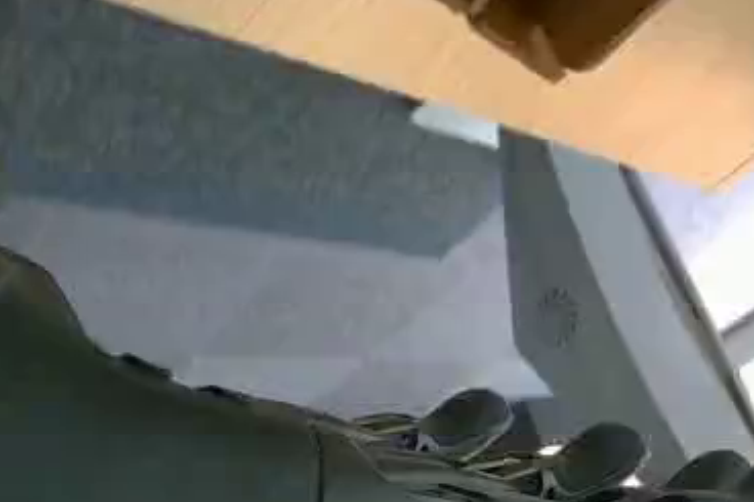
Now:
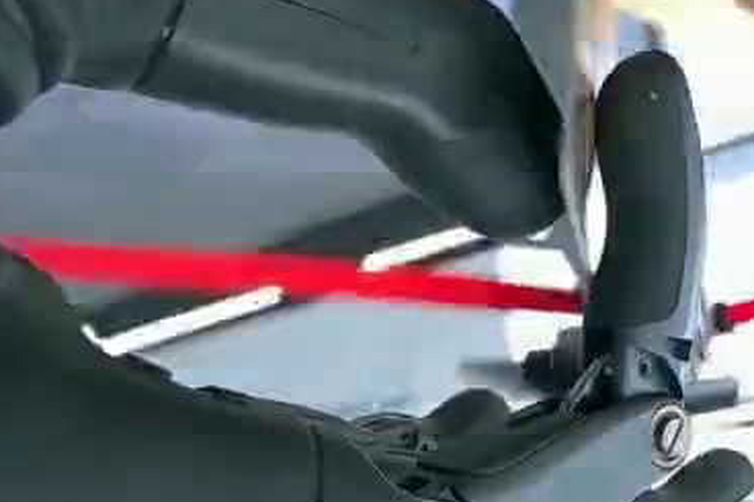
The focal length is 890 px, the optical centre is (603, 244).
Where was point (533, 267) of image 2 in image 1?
hidden
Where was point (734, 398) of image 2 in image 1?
out of view
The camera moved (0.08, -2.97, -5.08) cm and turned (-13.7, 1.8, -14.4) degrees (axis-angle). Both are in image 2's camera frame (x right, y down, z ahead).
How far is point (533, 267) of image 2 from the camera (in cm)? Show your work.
Match in image 1: hidden, so can't triangulate
Depth ≈ 290.8 cm
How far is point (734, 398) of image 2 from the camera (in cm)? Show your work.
Match in image 1: out of view, so can't triangulate
Depth ≈ 130.3 cm
